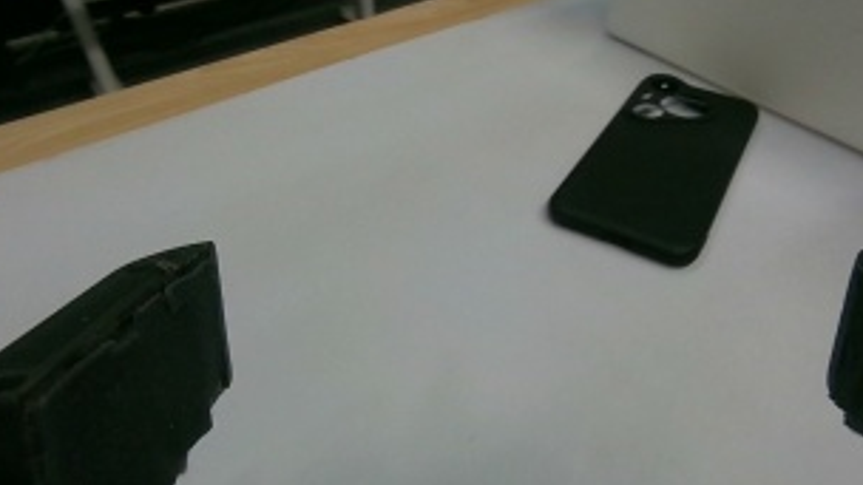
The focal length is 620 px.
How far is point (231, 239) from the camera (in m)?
0.300
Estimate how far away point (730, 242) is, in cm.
30.3
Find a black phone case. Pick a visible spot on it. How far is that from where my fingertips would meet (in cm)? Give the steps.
Where the fingertips would meet: at (527, 282), depth ≈ 11.2 cm
Black phone case: at (640, 194), depth ≈ 31.4 cm
Forward = object depth - fingertip depth = 31.4 - 11.2 = 20.2 cm
Right of the fingertips ≈ 7.7 cm
Down from the fingertips ≈ -3.3 cm
Total distance = √(forward² + right² + down²) = √(20.2² + 7.7² + (-3.3)²) = 21.9 cm
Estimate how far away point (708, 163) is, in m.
0.336
